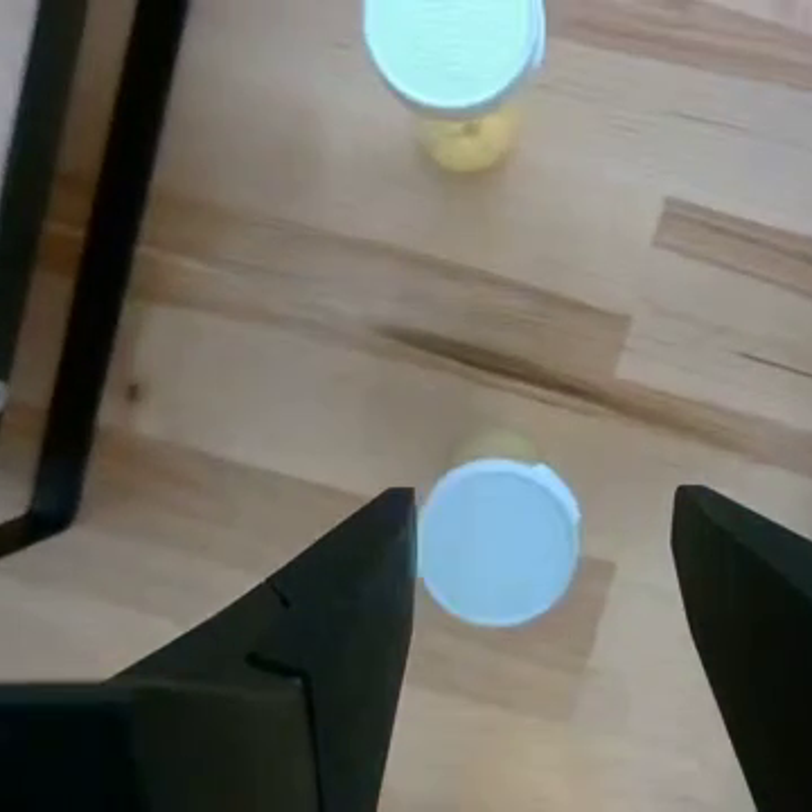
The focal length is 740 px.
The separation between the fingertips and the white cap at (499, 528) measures 0.010 m.
